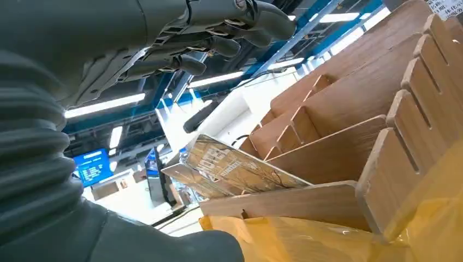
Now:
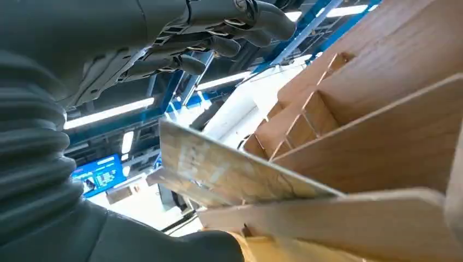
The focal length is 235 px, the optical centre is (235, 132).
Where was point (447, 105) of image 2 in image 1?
[378, 131]
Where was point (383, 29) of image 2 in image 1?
[358, 59]
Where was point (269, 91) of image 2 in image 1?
[262, 97]
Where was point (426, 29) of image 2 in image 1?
[383, 68]
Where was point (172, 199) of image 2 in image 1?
[162, 195]
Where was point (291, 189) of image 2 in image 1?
[280, 181]
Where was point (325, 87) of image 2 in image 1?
[310, 104]
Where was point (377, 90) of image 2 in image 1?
[349, 109]
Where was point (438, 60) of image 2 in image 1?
[391, 91]
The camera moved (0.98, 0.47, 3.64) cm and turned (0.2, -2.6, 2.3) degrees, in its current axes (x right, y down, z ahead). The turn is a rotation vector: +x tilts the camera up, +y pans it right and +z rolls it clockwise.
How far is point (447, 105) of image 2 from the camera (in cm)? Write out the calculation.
Match in image 1: (378, 131)
Lens distortion: small
Corrected for the turn = (378, 131) rotated by (-0.2, 2.6, -2.3) degrees = (393, 126)
Shift in x = 393 − 447 = -54 px
Pixels from centre = 393 − 235 = 158 px
Depth = (focal length × move right − pixels from centre × move ahead) ÷ shift = (235 × 0.98 − 158 × 3.64) ÷ (-54) = (230.3 − 575.12) ÷ (-54) = -344.82 ÷ (-54) = 6.4 cm
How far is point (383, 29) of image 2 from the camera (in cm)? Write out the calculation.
Match in image 1: (358, 59)
Lens distortion: small
Corrected for the turn = (358, 59) rotated by (-0.2, 2.6, -2.3) degrees = (369, 53)
Shift in y = 53 − 29 = 24 px
Pixels from centre = 53 − 132 = -79 px
Depth = (focal length × move down − pixels from centre × move ahead) ÷ shift = (235 × 0.47 − (-79) × 3.64) ÷ 24 = (110.45 − (-287.56)) ÷ 24 = 398.01 ÷ 24 = 16.6 cm
